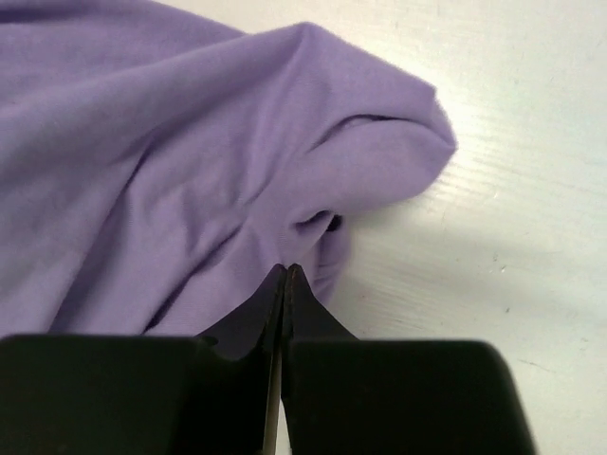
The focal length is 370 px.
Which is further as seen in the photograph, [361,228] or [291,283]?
[361,228]

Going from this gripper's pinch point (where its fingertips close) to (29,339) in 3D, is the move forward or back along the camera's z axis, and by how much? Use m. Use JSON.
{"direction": "back", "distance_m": 0.116}

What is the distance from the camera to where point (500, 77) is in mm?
187

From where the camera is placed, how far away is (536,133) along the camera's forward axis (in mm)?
187

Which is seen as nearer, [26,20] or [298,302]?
[298,302]

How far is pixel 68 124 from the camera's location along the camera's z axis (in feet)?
0.601

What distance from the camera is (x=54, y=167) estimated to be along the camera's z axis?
0.635ft

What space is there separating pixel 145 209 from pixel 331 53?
5.07 inches

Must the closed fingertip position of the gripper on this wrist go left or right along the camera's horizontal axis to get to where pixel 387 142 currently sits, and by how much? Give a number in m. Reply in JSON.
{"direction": "right", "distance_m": 0.047}

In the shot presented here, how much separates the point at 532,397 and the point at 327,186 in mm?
161

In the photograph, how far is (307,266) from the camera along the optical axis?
0.197 metres

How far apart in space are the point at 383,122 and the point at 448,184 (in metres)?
0.049

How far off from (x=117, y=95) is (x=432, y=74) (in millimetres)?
160

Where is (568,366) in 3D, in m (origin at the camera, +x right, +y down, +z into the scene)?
(0.141, 0.071, 0.196)

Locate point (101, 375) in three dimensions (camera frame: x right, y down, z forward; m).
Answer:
(-0.017, 0.012, 0.032)

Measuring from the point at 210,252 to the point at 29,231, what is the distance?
101 millimetres

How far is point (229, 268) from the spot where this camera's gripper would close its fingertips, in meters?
0.059

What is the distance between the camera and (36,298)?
20.7cm

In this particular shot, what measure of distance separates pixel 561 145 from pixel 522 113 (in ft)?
0.083

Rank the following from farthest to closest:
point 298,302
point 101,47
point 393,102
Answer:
point 101,47, point 393,102, point 298,302

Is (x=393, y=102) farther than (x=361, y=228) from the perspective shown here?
No

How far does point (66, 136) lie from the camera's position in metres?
0.186

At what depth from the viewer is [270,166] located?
0.197 meters

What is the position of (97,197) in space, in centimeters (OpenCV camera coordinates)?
(-11.4, -2.0, 20.4)

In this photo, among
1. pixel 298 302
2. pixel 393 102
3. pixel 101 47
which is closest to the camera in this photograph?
pixel 298 302

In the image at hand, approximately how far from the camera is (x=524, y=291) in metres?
0.196

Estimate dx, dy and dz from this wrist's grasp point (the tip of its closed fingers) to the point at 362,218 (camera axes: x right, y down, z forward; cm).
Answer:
(3.9, -2.5, 5.6)
